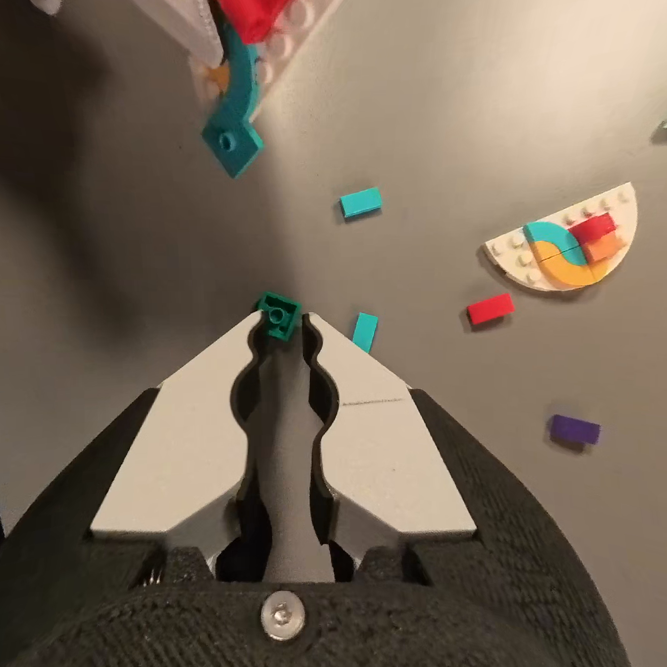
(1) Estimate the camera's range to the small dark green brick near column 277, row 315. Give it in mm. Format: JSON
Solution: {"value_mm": 155}
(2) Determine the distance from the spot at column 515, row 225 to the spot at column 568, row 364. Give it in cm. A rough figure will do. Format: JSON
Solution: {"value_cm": 6}
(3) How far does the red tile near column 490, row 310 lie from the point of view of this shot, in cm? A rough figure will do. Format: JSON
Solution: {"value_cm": 16}
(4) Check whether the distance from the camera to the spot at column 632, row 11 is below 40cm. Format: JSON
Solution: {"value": true}
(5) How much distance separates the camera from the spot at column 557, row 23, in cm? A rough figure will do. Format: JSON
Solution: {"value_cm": 18}
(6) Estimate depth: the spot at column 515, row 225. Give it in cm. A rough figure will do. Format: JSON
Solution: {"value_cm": 17}
